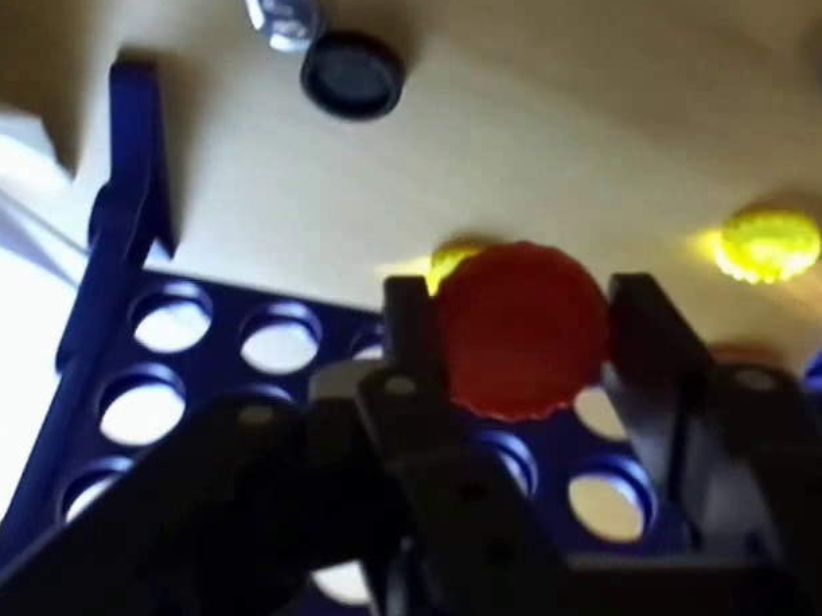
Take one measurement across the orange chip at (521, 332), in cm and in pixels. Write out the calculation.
Physical span ≈ 3.1 cm
Edges: (512, 243), (530, 418)
Span in pixels = sqrt((530 - 512)^2 + (418 - 243)^2) = 176 px
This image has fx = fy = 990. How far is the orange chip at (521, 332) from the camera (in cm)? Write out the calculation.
Distance = focal length * physical span / span in pixels = 990 * 3.1 / 176 = 17.4 cm
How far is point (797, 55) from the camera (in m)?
0.271
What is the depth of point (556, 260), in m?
0.168
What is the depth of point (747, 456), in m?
0.105
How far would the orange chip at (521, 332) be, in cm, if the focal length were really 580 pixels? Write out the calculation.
Distance = focal length * physical span / span in pixels = 580 * 3.1 / 176 = 10.2 cm
